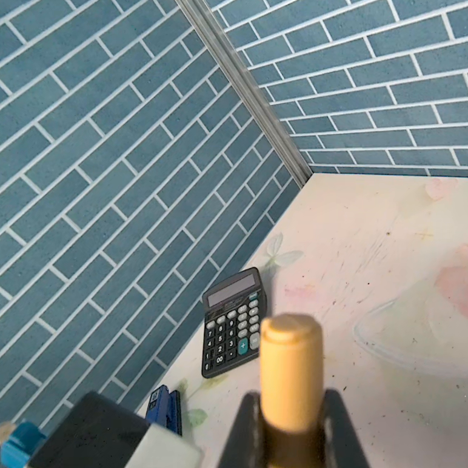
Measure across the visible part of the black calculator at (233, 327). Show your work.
Real span ≈ 14.7 cm
Edges: (233, 367), (235, 274)
Span in pixels = √((235 - 233)² + (367 - 274)²) = 93 px
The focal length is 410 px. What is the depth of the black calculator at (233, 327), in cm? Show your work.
Distance = focal length · real span / span in pixels = 410 · 14.7 / 93 = 64.8 cm
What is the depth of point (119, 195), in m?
0.699
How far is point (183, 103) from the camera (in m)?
0.770
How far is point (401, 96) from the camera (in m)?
0.630
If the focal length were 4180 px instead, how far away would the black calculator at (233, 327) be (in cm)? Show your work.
Distance = focal length · real span / span in pixels = 4180 · 14.7 / 93 = 660.7 cm
